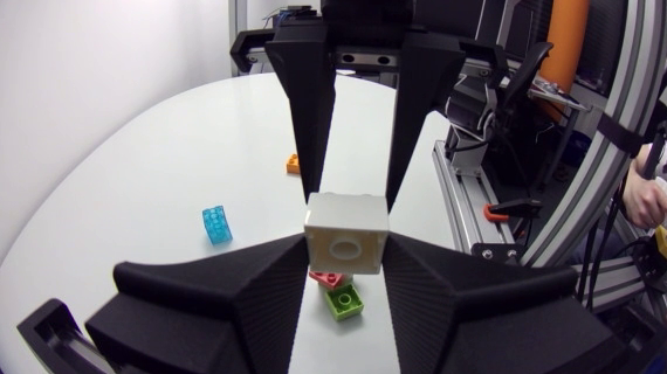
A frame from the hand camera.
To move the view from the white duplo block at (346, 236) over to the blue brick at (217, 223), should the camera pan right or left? left
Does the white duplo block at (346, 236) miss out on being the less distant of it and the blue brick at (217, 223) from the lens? no
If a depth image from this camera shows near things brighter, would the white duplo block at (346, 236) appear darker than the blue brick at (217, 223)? no
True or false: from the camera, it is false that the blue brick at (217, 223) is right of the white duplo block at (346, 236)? true
